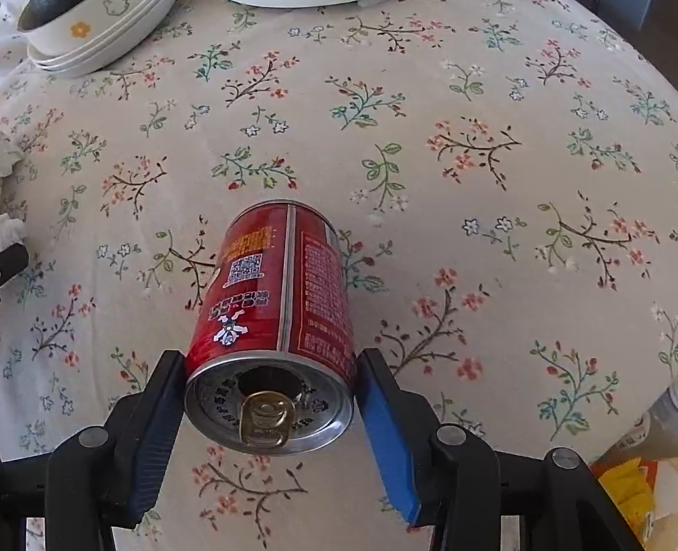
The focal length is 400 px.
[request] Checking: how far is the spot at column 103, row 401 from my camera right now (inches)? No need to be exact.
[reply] 7
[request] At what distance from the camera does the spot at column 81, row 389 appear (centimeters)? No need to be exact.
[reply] 19
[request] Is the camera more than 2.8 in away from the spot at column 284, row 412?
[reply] Yes
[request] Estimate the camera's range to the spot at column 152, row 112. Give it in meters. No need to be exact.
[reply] 0.25
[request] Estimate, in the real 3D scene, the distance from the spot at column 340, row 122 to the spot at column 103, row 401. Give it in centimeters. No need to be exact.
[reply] 21
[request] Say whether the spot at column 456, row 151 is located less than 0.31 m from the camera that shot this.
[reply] Yes
